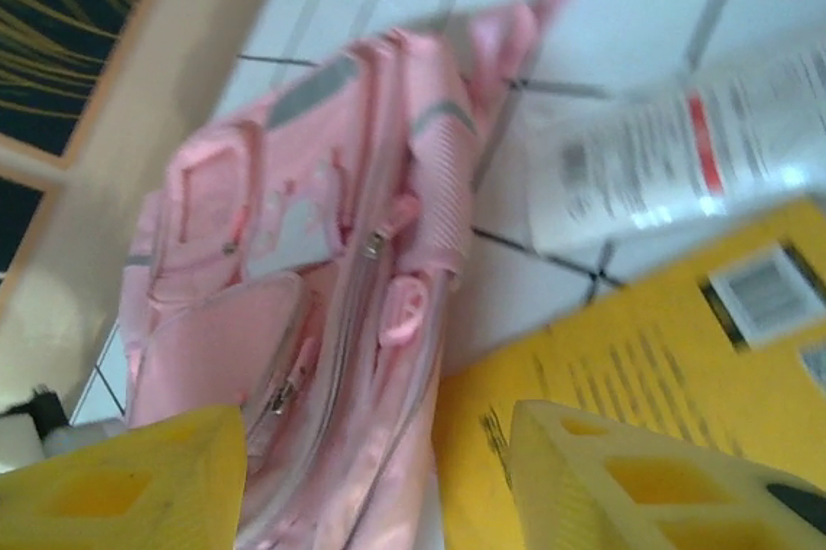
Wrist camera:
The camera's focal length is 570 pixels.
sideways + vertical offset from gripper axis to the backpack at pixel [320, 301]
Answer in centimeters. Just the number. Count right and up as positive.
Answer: (-2.8, -12.5)
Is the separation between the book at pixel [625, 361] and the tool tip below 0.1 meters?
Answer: No
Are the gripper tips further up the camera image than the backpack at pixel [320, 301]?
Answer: No
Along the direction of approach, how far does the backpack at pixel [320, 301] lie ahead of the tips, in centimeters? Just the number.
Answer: 21.8
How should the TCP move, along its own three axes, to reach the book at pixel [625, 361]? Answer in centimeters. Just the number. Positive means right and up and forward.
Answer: (11.4, -9.6, 13.1)
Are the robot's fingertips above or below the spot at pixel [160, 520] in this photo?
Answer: Above
